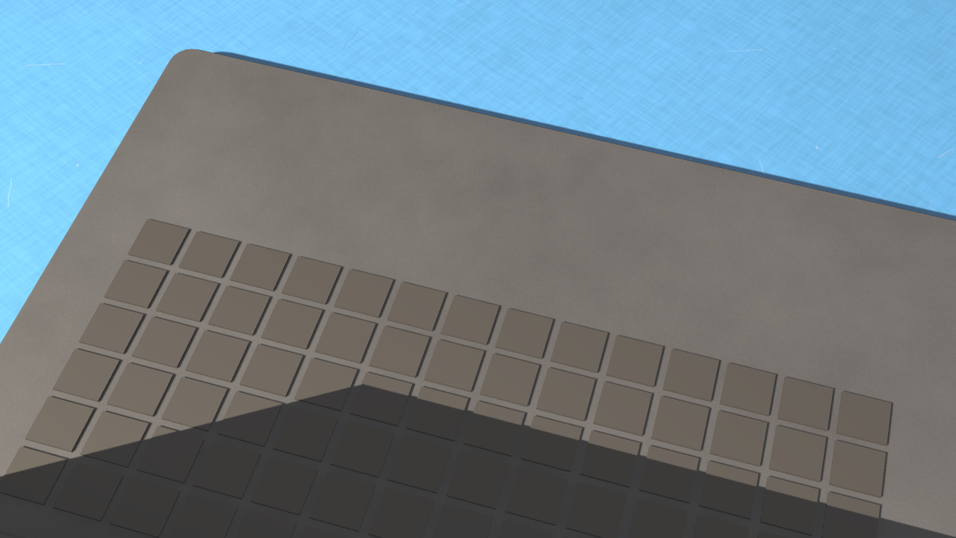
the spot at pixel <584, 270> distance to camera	45.6 cm
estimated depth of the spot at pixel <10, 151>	49.8 cm
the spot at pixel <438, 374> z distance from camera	42.9 cm
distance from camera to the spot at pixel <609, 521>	39.9 cm
